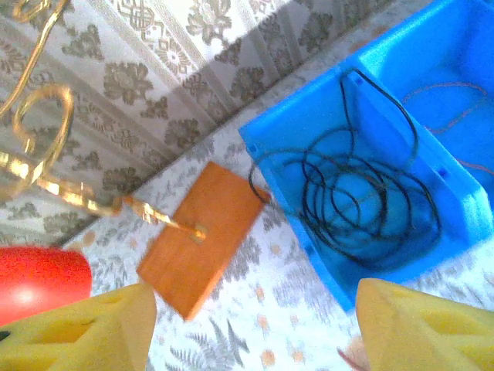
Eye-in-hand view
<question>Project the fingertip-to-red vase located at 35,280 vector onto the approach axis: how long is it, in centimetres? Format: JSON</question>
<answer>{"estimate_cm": 12.6}</answer>
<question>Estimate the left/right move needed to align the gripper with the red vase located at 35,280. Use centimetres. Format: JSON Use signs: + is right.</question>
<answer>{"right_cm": -18.7}</answer>
